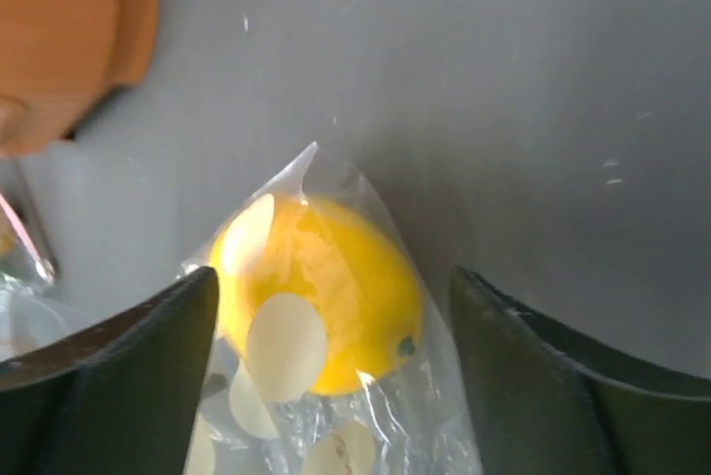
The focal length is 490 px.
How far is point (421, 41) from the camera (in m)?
0.17
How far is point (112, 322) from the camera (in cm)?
9.8
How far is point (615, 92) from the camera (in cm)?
13.5
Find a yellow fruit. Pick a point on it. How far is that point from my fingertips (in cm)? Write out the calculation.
Where the fingertips would meet: pixel (333, 277), depth ≈ 14.9 cm
Yellow fruit: pixel (318, 251), depth ≈ 14.2 cm
Ahead = object depth - fingertip depth = 14.2 - 14.9 = -0.7 cm
Right of the fingertips ≈ -0.4 cm
Down from the fingertips ≈ -0.9 cm
Straight-line distance = √(ahead² + right² + down²) = √((-0.7)² + (-0.4)² + (-0.9)²) = 1.2 cm
